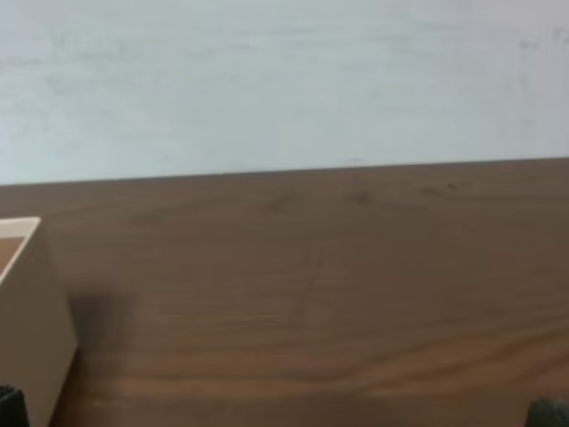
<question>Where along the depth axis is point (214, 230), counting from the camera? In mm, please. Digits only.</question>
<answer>505</answer>
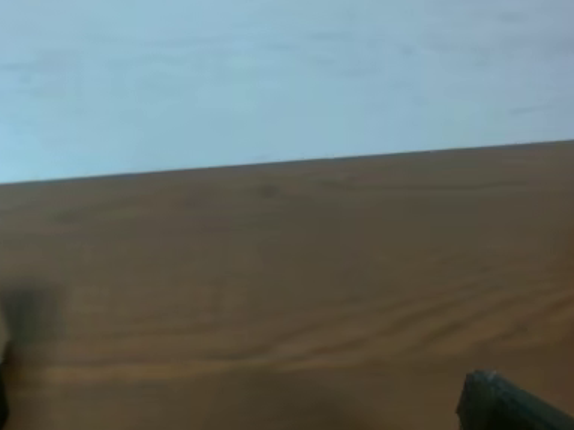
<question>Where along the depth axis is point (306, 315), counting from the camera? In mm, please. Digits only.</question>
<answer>374</answer>
